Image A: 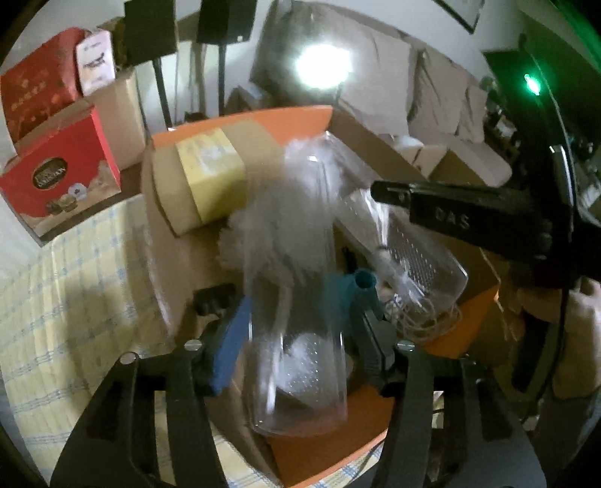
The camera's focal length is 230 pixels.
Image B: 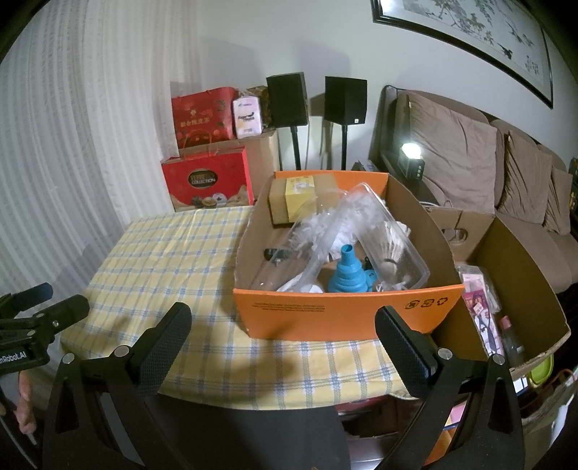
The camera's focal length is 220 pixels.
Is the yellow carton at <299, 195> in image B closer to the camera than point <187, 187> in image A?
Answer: no
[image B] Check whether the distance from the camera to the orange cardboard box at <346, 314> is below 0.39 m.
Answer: yes
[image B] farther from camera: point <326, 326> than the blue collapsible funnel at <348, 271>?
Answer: no
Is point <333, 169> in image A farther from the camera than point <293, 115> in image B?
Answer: no
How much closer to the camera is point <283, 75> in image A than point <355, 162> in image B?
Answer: 0.443 m
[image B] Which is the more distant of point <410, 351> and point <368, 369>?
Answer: point <368, 369>
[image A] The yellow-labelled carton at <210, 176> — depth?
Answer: about 0.173 m
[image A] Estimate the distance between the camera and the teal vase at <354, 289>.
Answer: about 0.154 m
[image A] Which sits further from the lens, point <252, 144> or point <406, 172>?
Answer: point <406, 172>
